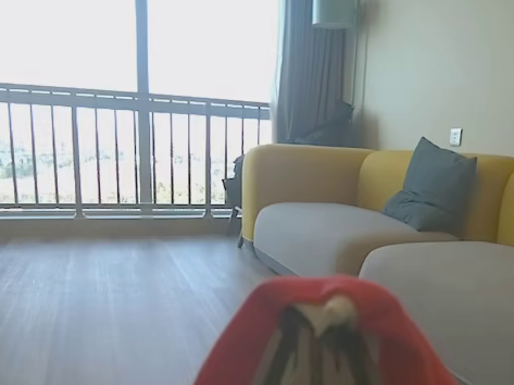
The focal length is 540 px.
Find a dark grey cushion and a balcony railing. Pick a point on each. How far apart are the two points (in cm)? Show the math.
Dark grey cushion: at (437, 184), depth ≈ 210.5 cm
Balcony railing: at (107, 139), depth ≈ 329.9 cm
Gap in the image plane ≈ 185.9 cm
Depth gap = 329.9 - 210.5 = 119.4 cm
Total distance = √(gap in the image plane² + depth gap²) = √(185.9² + 119.4²) = 220.9 cm
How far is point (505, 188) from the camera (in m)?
1.966
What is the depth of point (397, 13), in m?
3.138
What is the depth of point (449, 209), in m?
2.031
